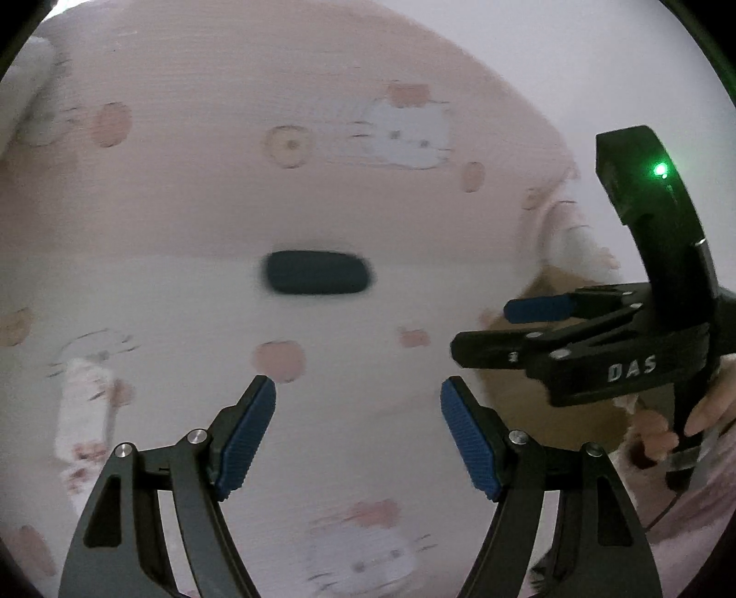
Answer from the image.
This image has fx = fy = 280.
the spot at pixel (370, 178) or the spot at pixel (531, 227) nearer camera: the spot at pixel (370, 178)
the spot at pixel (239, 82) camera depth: 26 centimeters
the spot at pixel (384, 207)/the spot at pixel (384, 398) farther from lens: the spot at pixel (384, 207)
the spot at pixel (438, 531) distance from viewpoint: 24 centimeters
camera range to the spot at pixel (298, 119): 32 centimeters
